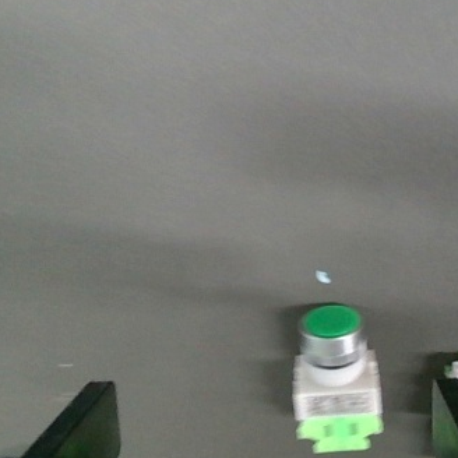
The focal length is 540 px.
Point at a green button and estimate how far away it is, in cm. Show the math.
Pixel: (330, 320)
Edge pixels: (305, 321), (359, 321)
Size in pixels = 359 − 305 = 54 px
True size ≈ 2.4 cm
Depth = focal length × true size ÷ size in pixels = 540 × 2.4 ÷ 54 = 24.0 cm
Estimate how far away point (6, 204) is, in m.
0.236
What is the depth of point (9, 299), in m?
0.254
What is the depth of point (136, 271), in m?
0.248
